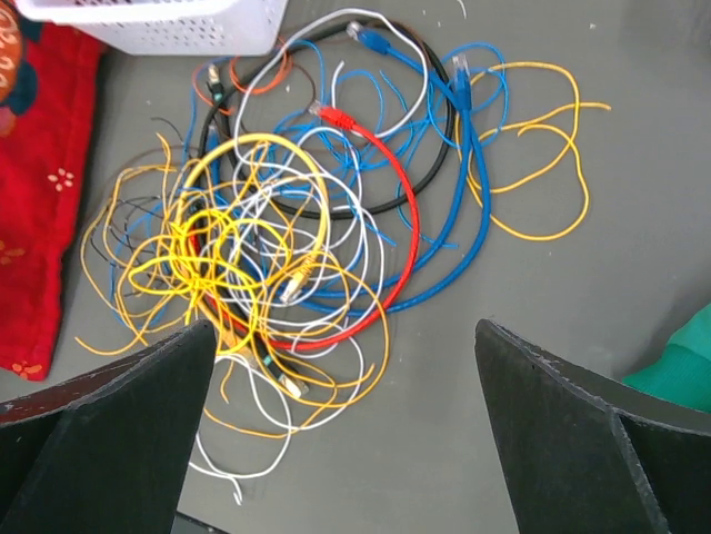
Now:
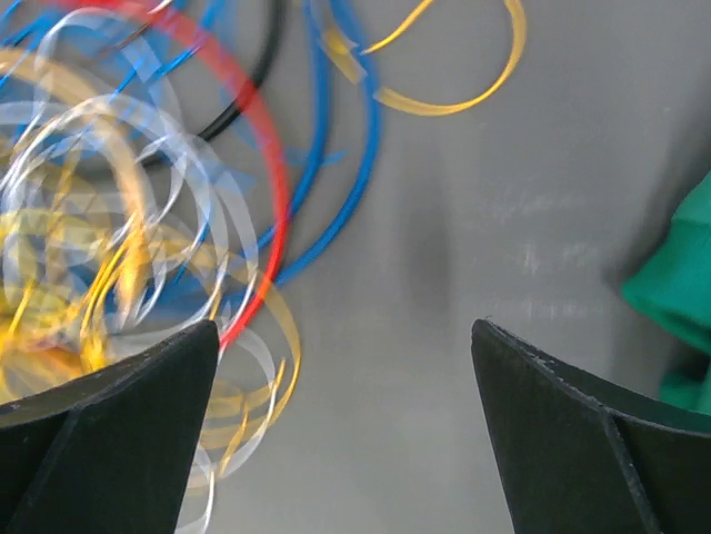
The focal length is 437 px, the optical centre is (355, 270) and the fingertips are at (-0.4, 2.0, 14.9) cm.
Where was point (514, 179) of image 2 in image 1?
[565, 294]
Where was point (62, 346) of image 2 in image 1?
[240, 304]
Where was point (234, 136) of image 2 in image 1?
[392, 216]
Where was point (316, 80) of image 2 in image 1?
[457, 197]
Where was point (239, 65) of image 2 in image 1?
[409, 179]
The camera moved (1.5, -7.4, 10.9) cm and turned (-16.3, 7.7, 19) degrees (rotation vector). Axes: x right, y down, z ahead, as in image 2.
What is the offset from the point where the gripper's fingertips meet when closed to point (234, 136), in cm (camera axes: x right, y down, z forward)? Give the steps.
Same point in image 1: (392, 216)
Lens distortion: small
Without the rotation = (392, 216) rotated by (16.3, -7.7, -19) degrees = (291, 83)
Parallax in x = 291 - 234 = 57 px
Pixels from centre = 291 - 355 = -64 px
Depth = (focal length * move right - pixels from centre * move ahead) / parallax = (437 * 1.5 - (-64) * 10.9) / 57 = (655.5 - (-697.6)) / 57 = 1353.1 / 57 = 23.7 cm
Right of the camera = (x - centre x) * depth / focal length = (234 - 355) * 23.7 / 437 = -6.6 cm
Down from the camera = (y - centre y) * depth / focal length = (136 - 270) * 23.7 / 437 = -7.3 cm
From the fingertips = (right, down, depth) - fingertips = (-6.6, -7.3, 23.7) - (-0.4, 2.0, 14.9) = (-6.2, -9.3, 8.8) cm
Would the fingertips close on that exact spot? no
